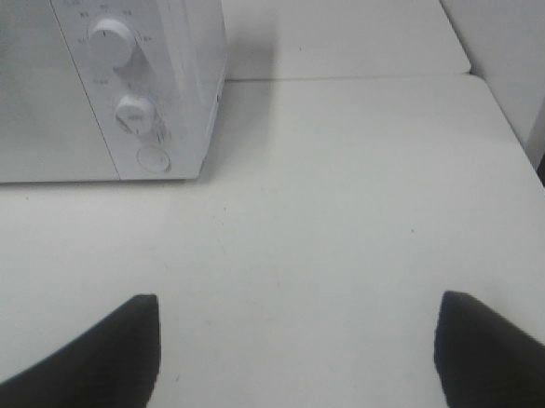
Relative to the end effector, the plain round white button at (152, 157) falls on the left.
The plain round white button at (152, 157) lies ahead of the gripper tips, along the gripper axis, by 40.8 centimetres.
